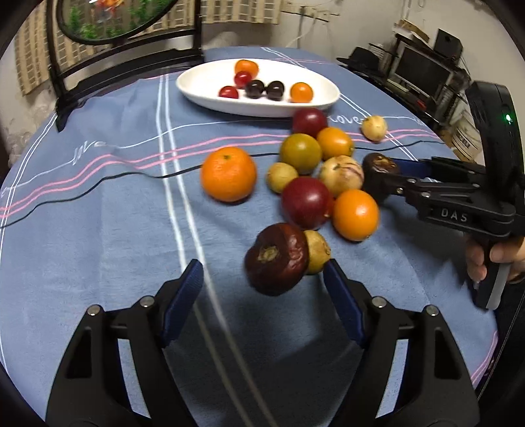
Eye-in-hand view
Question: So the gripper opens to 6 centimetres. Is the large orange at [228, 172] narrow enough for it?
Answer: yes

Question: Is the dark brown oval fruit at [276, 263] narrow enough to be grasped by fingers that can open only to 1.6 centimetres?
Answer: no

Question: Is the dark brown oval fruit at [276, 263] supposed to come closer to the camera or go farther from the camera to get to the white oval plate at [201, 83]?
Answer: farther

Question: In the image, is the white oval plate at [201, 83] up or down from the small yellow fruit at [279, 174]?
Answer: up

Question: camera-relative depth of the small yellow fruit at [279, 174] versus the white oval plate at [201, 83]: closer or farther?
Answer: closer

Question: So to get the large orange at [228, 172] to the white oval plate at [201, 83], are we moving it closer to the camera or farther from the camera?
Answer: farther

